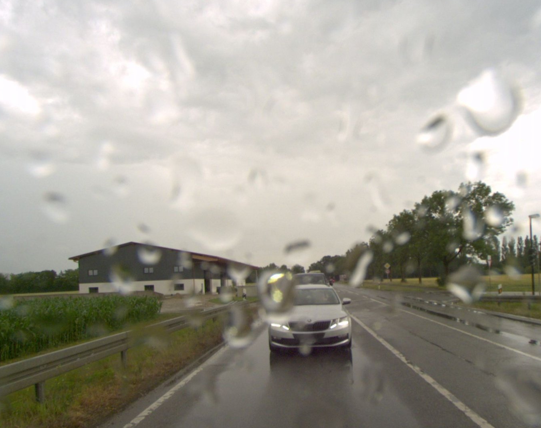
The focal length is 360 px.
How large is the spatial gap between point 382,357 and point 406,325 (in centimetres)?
498

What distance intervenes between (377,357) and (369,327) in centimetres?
454

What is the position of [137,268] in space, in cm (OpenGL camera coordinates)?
(-2514, -1084, -7308)

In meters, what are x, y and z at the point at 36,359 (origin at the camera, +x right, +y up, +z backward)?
(-7.75, -4.89, -12.50)

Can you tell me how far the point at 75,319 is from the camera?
16080 millimetres

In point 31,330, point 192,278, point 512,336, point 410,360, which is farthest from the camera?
point 192,278

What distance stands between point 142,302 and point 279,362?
61.2 feet

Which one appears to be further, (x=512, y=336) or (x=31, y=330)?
(x=31, y=330)

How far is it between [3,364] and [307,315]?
11061 mm

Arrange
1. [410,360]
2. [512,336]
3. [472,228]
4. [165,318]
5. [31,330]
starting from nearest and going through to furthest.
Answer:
[410,360]
[512,336]
[31,330]
[165,318]
[472,228]

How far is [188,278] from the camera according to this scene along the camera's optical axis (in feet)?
235

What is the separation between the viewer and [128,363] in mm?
7294

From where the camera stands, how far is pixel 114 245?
240ft

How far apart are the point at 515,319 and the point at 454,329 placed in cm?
388

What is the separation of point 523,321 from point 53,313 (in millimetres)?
17578

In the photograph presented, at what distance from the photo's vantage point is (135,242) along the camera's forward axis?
241ft

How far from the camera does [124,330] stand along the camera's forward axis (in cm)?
1877

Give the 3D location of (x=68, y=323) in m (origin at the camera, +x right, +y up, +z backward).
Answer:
(-8.40, -4.67, -15.87)

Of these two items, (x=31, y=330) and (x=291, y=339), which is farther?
(x=31, y=330)

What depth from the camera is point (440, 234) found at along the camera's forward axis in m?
39.9

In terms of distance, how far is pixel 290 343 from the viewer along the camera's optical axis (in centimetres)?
679

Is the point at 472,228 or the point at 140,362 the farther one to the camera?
the point at 472,228

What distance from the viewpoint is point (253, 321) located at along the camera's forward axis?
48.2 feet
